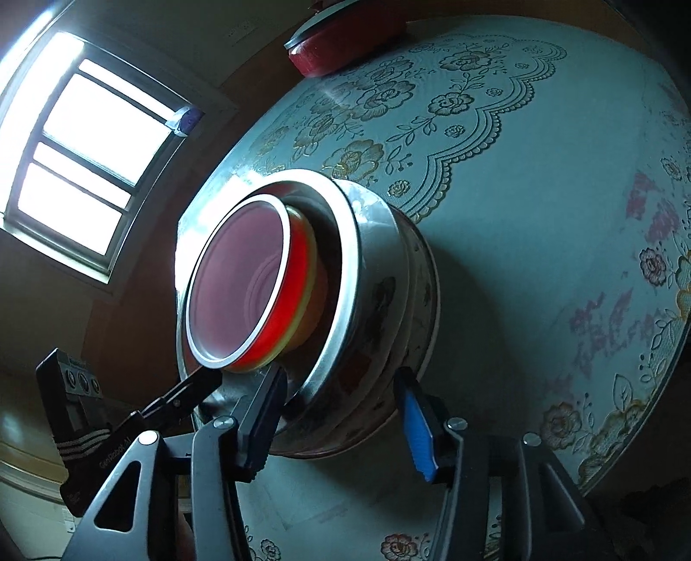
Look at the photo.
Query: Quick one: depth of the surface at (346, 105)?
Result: about 14.1 in
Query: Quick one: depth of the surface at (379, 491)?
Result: about 5.4 in
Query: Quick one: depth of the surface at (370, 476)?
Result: about 5.7 in
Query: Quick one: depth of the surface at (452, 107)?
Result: about 8.6 in
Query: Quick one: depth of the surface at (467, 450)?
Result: about 2.4 in
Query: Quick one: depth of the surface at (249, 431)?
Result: about 2.9 in
